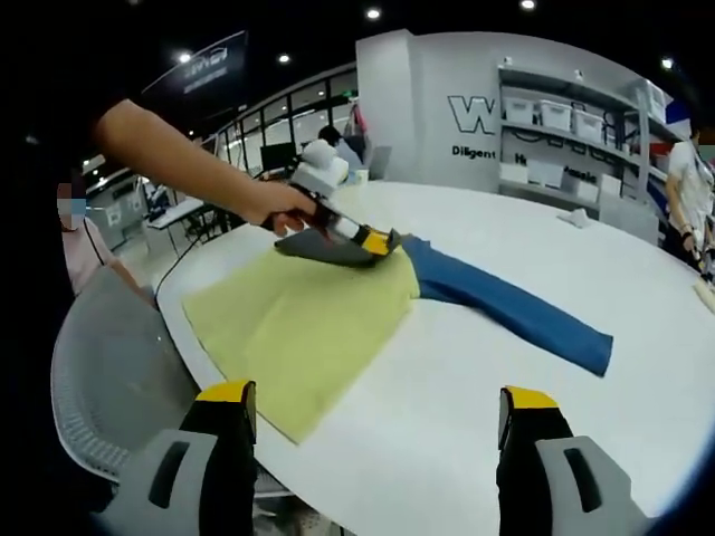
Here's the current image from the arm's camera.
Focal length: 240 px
Please give distance of the spot at (184, 163) from the spot at (449, 442). I need it in centimetres. -> 42.2
Please give distance of the spot at (340, 449) from the spot at (508, 188). I need it in centimetres. -> 268.2
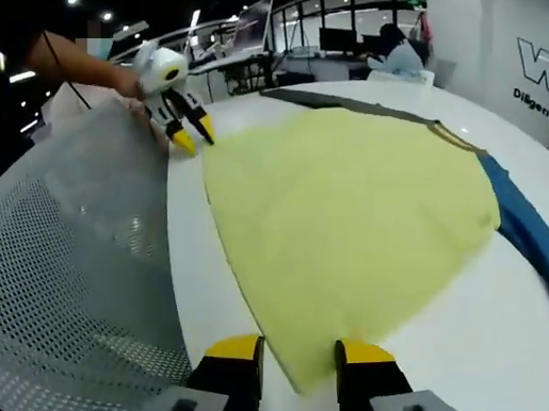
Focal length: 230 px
Please give distance of the spot at (351, 209) from the spot at (365, 72). I need it in centimetres. -> 227.3
Please give distance of the spot at (381, 260) from the spot at (468, 236). I need it in centimetres. -> 9.6
